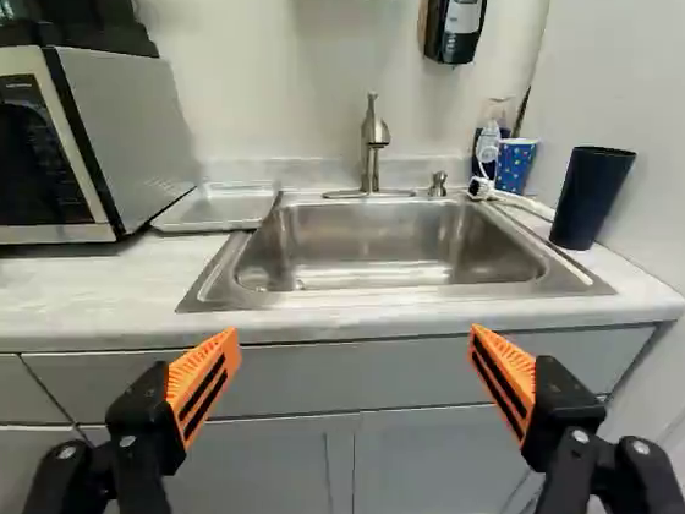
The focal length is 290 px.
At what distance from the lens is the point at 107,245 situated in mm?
579

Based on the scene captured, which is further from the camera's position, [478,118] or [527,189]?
[478,118]

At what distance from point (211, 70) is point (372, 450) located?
0.94 m

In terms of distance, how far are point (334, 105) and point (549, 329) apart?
29.08 inches

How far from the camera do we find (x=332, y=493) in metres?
0.54

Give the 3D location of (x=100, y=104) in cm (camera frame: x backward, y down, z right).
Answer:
(-50.0, -25.4, -40.2)

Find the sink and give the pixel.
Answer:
(365,249)

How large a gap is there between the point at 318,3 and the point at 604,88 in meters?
0.65

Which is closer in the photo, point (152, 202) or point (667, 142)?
point (667, 142)

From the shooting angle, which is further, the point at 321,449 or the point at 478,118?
the point at 478,118

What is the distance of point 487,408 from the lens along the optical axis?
460 mm

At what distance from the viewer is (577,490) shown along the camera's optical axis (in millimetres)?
83

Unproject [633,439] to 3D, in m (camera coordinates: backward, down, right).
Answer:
(-0.097, 0.066, 0.105)

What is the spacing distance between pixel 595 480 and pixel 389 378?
347mm

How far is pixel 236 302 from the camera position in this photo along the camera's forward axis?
422 mm

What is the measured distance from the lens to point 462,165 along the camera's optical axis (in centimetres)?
87.6

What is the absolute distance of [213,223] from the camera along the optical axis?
623 mm

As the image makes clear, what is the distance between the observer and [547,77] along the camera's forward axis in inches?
27.02
